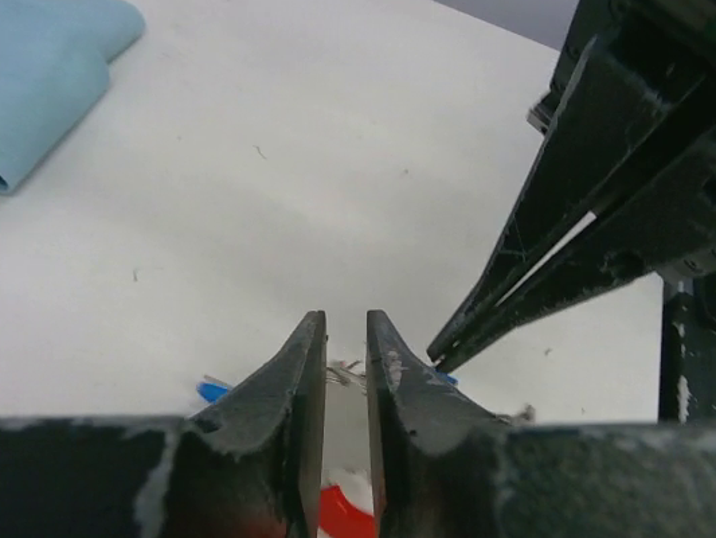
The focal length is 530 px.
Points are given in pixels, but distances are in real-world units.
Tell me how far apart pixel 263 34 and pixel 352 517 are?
1.388ft

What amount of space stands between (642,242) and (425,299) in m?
0.208

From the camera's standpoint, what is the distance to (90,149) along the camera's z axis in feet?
1.140

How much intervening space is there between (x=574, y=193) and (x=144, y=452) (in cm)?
12.2

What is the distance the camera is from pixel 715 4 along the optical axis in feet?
0.331

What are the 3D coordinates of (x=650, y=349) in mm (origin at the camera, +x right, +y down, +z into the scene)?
(189, 52, 339)

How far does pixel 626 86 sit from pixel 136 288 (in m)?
0.261

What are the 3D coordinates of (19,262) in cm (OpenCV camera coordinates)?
(-18.6, -0.3, 28.4)

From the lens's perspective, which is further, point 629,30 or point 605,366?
point 605,366

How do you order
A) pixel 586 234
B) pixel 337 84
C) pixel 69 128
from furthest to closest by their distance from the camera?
1. pixel 337 84
2. pixel 69 128
3. pixel 586 234

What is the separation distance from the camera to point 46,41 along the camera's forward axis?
0.337m

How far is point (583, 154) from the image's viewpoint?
0.122 meters

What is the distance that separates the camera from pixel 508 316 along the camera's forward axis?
158 millimetres

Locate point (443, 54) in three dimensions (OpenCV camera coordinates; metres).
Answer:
(0.088, -0.219, 0.530)

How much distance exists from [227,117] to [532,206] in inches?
12.30

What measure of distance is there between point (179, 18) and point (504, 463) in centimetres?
53.4

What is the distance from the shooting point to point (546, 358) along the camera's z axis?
12.50 inches

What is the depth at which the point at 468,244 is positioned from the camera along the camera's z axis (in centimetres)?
36.5

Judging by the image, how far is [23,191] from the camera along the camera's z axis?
0.315m

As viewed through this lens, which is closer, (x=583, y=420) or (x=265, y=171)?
(x=583, y=420)

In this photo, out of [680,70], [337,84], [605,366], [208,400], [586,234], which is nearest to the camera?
[680,70]

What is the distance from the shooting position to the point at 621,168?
118 millimetres

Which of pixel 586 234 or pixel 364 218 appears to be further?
pixel 364 218
